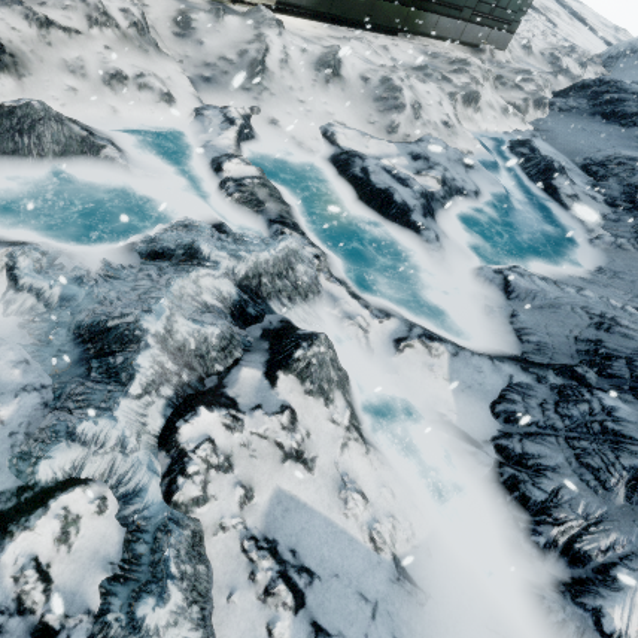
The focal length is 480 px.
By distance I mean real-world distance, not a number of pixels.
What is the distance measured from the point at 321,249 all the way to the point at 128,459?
4.03 m

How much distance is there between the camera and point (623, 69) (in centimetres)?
3024

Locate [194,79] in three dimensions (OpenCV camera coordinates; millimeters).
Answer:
(-2647, -5061, 9401)

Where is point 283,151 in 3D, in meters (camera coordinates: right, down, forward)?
(-0.72, -3.32, 9.10)

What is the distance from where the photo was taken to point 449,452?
5.24 m

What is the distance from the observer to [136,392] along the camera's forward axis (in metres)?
3.73

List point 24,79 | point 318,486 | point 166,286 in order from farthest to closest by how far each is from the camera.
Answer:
1. point 24,79
2. point 166,286
3. point 318,486

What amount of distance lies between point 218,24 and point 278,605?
1158 centimetres

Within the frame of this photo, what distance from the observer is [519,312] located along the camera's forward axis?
291 inches

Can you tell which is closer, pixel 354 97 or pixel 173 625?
pixel 173 625

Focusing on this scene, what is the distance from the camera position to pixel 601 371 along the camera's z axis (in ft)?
20.5

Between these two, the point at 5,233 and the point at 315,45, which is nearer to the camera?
the point at 5,233

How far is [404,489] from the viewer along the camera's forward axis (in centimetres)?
467

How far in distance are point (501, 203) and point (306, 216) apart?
566cm

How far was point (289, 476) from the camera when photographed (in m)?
3.99

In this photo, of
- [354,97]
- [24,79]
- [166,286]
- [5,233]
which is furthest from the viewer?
[354,97]

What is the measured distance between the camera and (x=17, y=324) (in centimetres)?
419

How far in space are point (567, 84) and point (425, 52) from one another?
890 centimetres

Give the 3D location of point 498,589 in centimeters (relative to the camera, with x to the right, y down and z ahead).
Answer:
(148, 226, 450)

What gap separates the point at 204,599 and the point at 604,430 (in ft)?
14.1

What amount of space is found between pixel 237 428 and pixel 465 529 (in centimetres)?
245

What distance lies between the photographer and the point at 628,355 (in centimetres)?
644

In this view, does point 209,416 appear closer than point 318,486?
Yes
